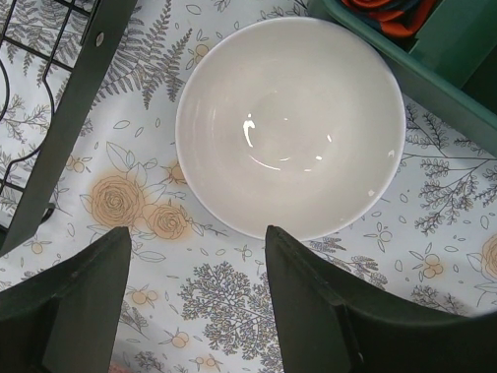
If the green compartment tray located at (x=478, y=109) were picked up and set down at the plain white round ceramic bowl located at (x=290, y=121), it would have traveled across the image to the left.
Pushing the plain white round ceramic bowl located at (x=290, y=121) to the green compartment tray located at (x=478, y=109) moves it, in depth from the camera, closer
